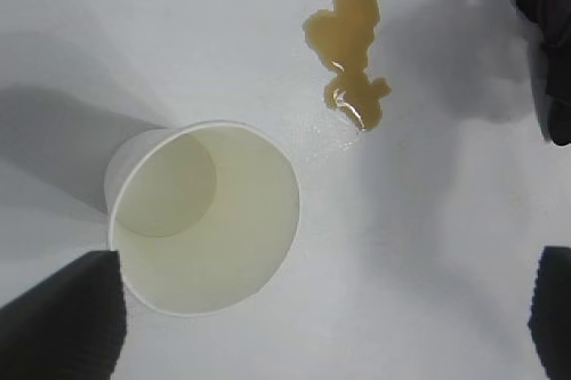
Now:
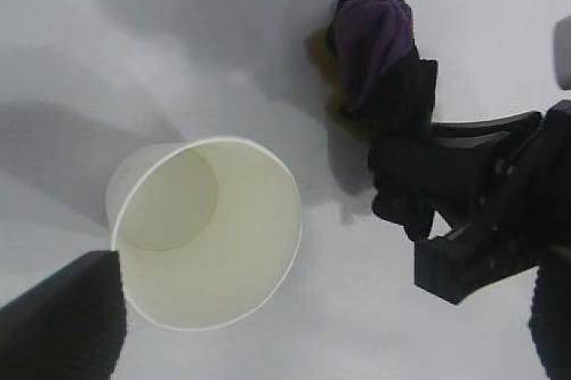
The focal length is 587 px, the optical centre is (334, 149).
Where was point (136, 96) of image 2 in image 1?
[131, 80]
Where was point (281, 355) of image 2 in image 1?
[282, 337]
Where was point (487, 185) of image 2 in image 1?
moved
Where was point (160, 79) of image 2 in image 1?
[155, 62]
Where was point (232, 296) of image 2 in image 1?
[231, 281]
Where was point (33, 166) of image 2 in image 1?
[29, 151]
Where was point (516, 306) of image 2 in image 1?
[516, 286]
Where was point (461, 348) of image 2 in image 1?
[462, 328]
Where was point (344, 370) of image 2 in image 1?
[344, 351]
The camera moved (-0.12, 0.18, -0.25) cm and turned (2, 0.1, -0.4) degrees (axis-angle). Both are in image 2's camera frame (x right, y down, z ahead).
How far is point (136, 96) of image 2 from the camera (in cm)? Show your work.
Match in image 1: (131, 80)
Lens distortion: small
With the camera's turn undone = (131, 80) rotated by (-2, -0.1, 0.4) degrees = (131, 99)
Parallax in x = 131 − 136 = -5 px, too small to triangulate
Depth ≈ 25.2 cm
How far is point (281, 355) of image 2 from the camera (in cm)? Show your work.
Match in image 1: (282, 337)
Lens distortion: small
With the camera's turn undone = (282, 337) rotated by (-2, -0.1, 0.4) degrees = (279, 360)
Parallax in y = 360 − 355 = 5 px, too small to triangulate
Depth ≈ 30.4 cm
